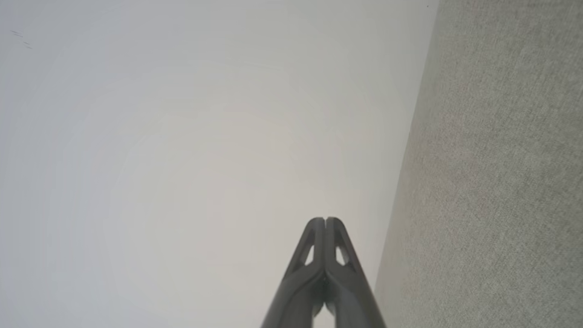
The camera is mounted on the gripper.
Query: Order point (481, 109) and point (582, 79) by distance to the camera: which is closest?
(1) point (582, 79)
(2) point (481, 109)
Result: (1)
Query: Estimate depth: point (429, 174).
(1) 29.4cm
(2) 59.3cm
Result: (1)
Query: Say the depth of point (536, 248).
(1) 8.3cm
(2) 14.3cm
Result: (2)
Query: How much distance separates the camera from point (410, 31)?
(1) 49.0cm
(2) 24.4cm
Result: (1)
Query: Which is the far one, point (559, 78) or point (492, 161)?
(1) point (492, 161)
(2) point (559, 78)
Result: (1)
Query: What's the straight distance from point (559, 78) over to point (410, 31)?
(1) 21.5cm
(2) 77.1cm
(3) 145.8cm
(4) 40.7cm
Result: (4)
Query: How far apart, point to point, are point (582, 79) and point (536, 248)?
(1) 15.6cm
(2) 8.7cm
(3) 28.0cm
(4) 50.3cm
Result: (2)
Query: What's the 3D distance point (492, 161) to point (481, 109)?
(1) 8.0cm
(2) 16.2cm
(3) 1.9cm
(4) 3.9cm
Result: (4)
